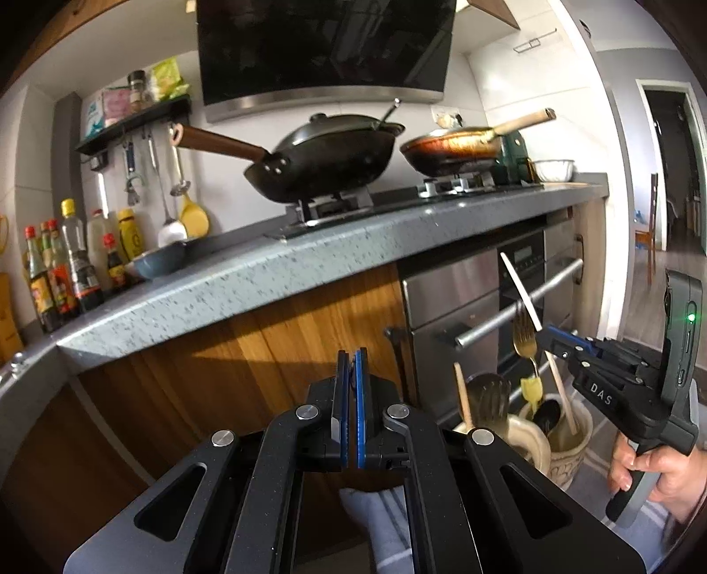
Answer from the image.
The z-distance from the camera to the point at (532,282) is 19.7 in.
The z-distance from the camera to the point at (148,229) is 25.1 in.
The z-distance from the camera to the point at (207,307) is 9.5 in.
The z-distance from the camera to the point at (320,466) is 2.6 in.
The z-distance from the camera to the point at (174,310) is 9.0 in.
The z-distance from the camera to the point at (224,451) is 2.4 in.
